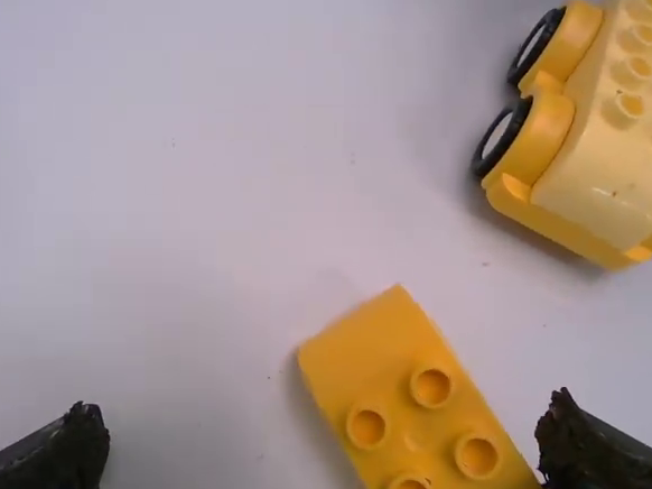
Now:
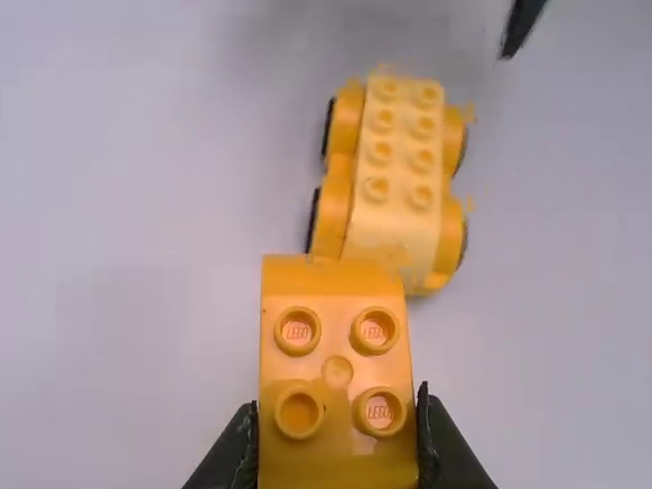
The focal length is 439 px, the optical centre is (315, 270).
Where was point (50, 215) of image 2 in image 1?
[185, 35]
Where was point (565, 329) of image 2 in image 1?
out of view
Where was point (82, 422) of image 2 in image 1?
[159, 274]
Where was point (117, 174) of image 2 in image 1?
[272, 19]
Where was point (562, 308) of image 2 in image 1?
out of view
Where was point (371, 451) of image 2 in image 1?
moved
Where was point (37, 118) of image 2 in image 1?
out of view
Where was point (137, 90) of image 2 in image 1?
out of view
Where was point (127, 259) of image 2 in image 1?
[260, 112]
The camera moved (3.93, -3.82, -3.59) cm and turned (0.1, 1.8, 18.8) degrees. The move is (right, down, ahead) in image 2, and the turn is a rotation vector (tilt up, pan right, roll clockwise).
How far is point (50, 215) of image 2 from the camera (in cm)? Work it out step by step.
Match in image 1: (185, 35)
Lens distortion: small
With the camera's turn undone = (185, 35) rotated by (-0.1, -1.8, -18.8) degrees = (100, 90)
Disparity in y = 90 - 215 = -125 px
Pixels from centre = 90 - 270 = -180 px
Depth = (focal length * move down - pixels from centre * move ahead) / disparity = (439 * (-3.82) - (-180) * (-3.59)) / (-125) = (-1676.98 - 646.2) / (-125) = -2323.18 / (-125) = 18.6 cm
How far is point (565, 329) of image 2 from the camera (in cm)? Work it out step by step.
Match in image 1: out of view, so can't triangulate
Depth ~ 18.5 cm
